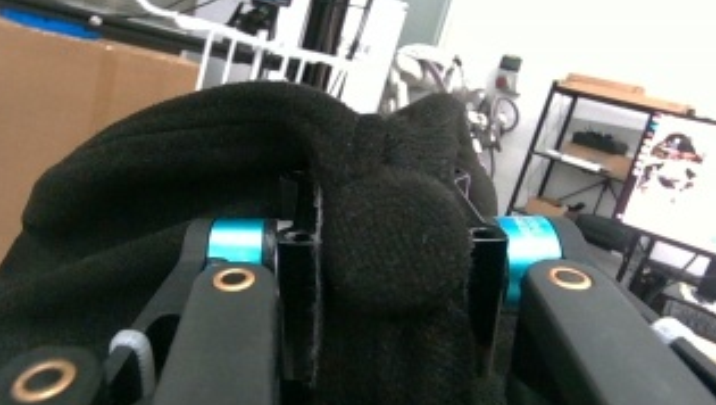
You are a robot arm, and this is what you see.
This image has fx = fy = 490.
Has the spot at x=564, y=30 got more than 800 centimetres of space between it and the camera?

No

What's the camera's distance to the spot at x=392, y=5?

The depth is 225 centimetres.

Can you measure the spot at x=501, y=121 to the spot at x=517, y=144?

Roughly 18 centimetres in a straight line.

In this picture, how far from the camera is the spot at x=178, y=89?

I'd say 172 centimetres.

